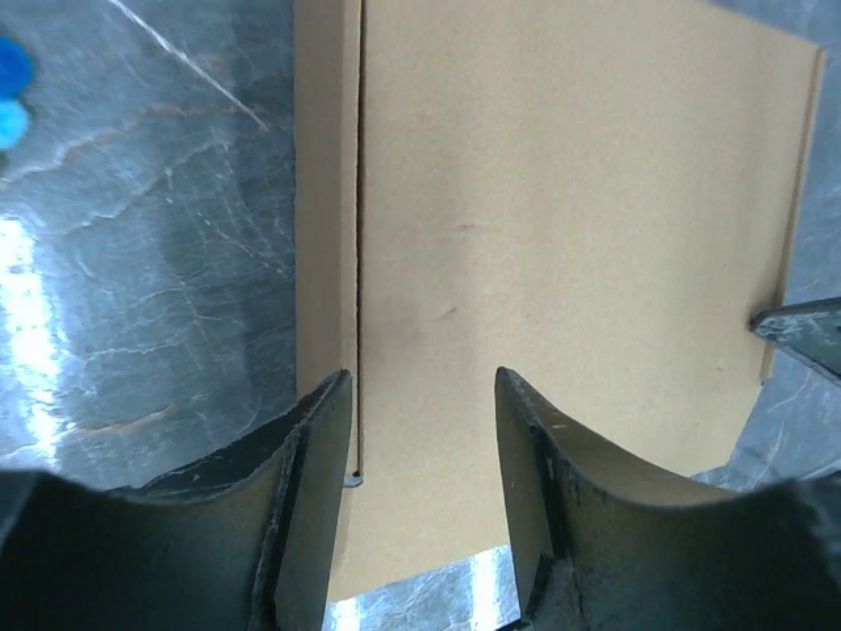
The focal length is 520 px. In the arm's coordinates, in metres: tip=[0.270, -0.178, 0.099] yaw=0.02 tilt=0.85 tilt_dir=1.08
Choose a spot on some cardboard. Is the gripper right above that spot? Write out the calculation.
Cardboard: pixel (549, 187)
Where the gripper would land: (384, 360)
Offset right in the image ≈ 0.066 m
Offset up in the image ≈ 0.059 m
Image right, in the arm's axes = (cos(yaw), sin(yaw)) = (cos(0.02), sin(0.02)) = (1.000, 0.020)
Image up, in the arm's axes = (-sin(yaw), cos(yaw)) = (-0.020, 1.000)
Move = offset right · image right + offset up · image up = 0.066 · (1.000, 0.020) + 0.059 · (-0.020, 1.000) = (0.065, 0.060) m
New position = tip + move = (0.270, -0.178) + (0.065, 0.060) = (0.335, -0.118) m
Length of the move = √(0.065² + 0.060²) = 0.088 m
Lined up (within 0.02 m)? 0.088 ≥ 0.02, so no
